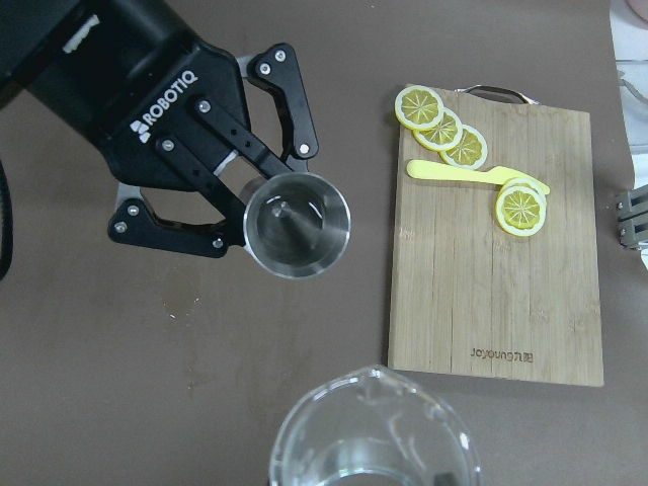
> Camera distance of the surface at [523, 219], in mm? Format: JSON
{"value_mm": 527}
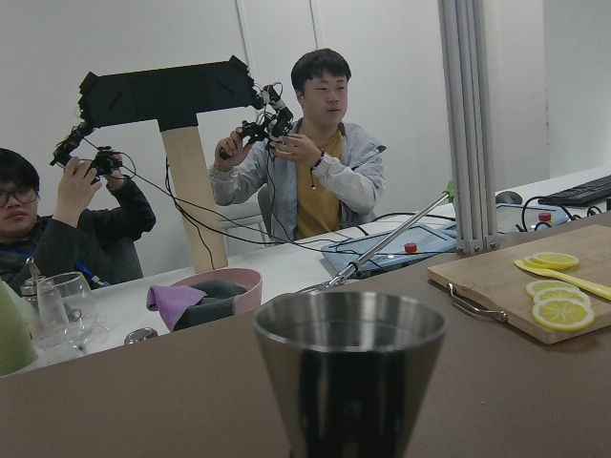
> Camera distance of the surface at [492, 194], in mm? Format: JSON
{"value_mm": 730}
